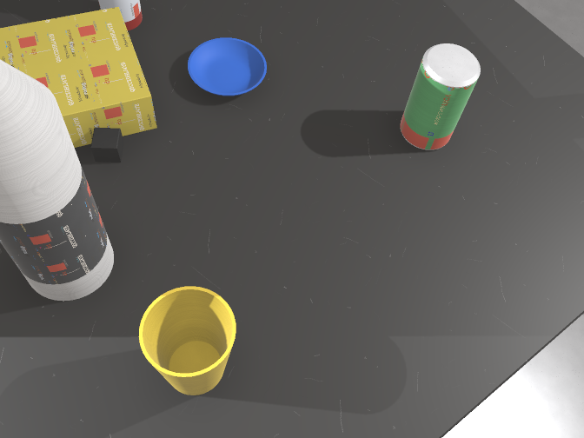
<question>I need to know: is point (21, 60) over 0.98 m from the camera?
A: Yes
B: No</question>
<answer>B</answer>
<question>Do you think the can seen at (439, 96) or the bottle seen at (16, 164) is closer to the camera?
A: the can
B: the bottle</question>
<answer>B</answer>
<question>how much further back is the bowl seen at (227, 66) compared to the cup seen at (189, 338)
A: 0.108 m
B: 0.358 m
C: 0.197 m
D: 0.649 m</question>
<answer>C</answer>
<question>what is distance between the bottle seen at (16, 164) and the bowl seen at (227, 66)
A: 0.666 m
B: 0.415 m</question>
<answer>B</answer>
<question>Length of the straight line joining the cup seen at (189, 338) and the can seen at (439, 96)?
A: 0.201 m
B: 0.375 m</question>
<answer>B</answer>
<question>In terms of distance from the camera, by what margin does point (80, 145) exceed point (85, 240)?
A: 0.095 m
B: 0.160 m
C: 0.056 m
D: 0.033 m</question>
<answer>B</answer>
<question>Point (73, 130) — depth?
A: 1.706 m
B: 1.097 m
C: 0.705 m
D: 0.454 m</question>
<answer>C</answer>
